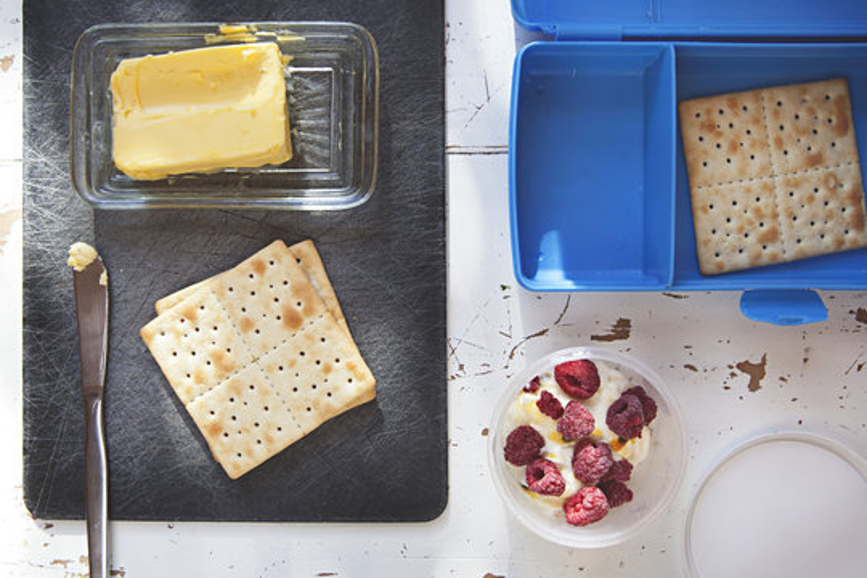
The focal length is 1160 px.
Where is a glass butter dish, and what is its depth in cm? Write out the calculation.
Pixel: (310, 103)
Edge pixels: (73, 122), (374, 116)
Size in the image = √((374 - 73)² + (122 - 116)²) = 301 px
Actual size ≈ 15.9 cm
Depth = focal length × actual size / size in the image = 1160 × 15.9 / 301 = 61.3 cm
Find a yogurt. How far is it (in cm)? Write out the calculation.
Pixel: (564, 447)
Edge pixels: (514, 477), (633, 384)
Size in the image = √((633 - 514)² + (477 - 384)²) = 151 px
Actual size ≈ 7.7 cm
Depth = focal length × actual size / size in the image = 1160 × 7.7 / 151 = 59.2 cm
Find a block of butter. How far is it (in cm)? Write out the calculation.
Pixel: (199, 111)
Edge pixels: (113, 124), (284, 98)
Size in the image = √((284 - 113)² + (124 - 98)²) = 173 px
Actual size ≈ 8.8 cm
Depth = focal length × actual size / size in the image = 1160 × 8.8 / 173 = 59.0 cm
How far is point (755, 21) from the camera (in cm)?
59.5
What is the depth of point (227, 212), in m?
0.62
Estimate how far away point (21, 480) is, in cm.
61.9
